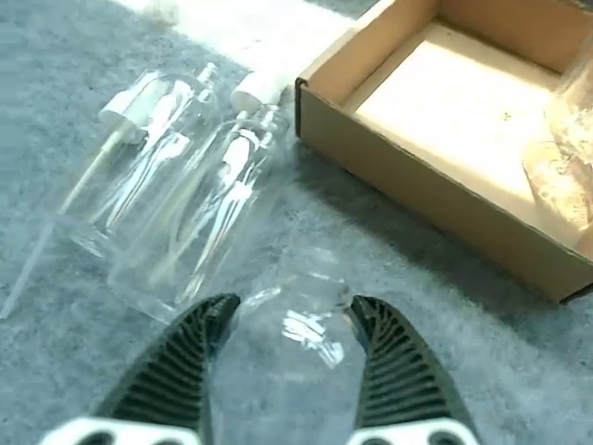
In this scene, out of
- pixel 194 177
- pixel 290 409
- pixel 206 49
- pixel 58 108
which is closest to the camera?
pixel 290 409

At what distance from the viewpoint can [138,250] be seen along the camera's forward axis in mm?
191

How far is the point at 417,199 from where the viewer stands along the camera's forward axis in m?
0.20

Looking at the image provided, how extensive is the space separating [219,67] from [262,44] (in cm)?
3.4

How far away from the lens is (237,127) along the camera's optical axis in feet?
0.73

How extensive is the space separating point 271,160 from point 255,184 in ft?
0.06

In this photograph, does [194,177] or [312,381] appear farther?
[194,177]

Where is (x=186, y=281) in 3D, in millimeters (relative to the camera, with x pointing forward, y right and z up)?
(185, -53, -26)

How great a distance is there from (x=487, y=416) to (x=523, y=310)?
0.05 metres

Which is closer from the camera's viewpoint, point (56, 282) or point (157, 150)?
point (56, 282)

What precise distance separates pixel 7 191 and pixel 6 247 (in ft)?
0.10

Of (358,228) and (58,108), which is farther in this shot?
(58,108)

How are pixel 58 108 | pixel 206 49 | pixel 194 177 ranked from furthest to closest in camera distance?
pixel 206 49 > pixel 58 108 > pixel 194 177

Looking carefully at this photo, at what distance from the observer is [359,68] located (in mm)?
231

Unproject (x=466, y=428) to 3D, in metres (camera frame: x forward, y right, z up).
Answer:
(0.074, 0.028, -0.036)

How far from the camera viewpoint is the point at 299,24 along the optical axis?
277 mm

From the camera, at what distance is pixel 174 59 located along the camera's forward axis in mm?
255

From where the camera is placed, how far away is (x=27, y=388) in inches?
6.36

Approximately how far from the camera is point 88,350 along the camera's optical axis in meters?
0.17

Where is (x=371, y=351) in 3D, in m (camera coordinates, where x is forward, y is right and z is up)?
(0.102, 0.016, -0.031)

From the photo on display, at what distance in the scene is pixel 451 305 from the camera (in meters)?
0.18

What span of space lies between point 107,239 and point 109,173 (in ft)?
0.12

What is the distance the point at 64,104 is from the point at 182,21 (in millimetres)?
94
